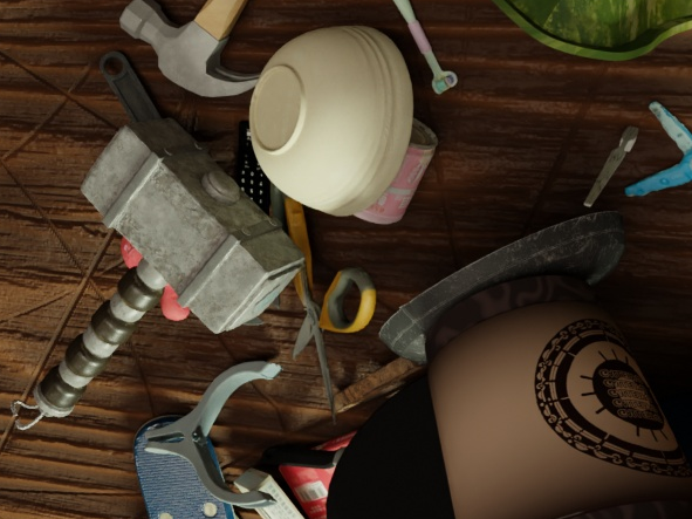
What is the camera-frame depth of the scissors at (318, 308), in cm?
91.0
